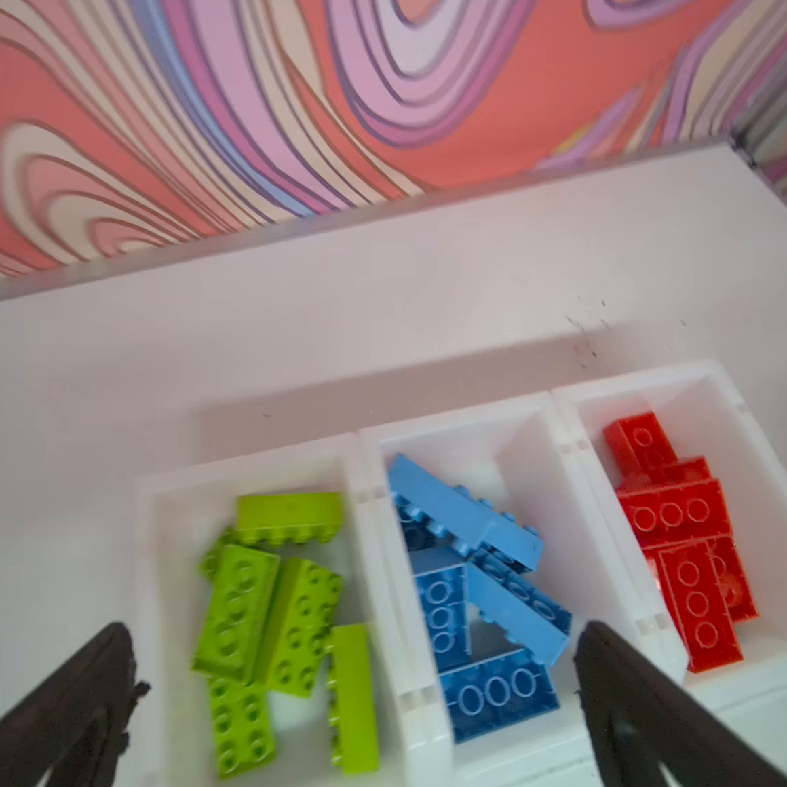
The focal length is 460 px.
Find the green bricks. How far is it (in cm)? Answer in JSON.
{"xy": [258, 610], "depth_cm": 26.5}
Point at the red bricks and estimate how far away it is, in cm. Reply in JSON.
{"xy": [686, 558], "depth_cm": 27.5}
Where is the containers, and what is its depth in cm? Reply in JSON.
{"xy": [460, 416], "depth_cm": 26.8}
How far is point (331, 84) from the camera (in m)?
0.37
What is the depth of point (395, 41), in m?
0.36
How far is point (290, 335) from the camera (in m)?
0.38
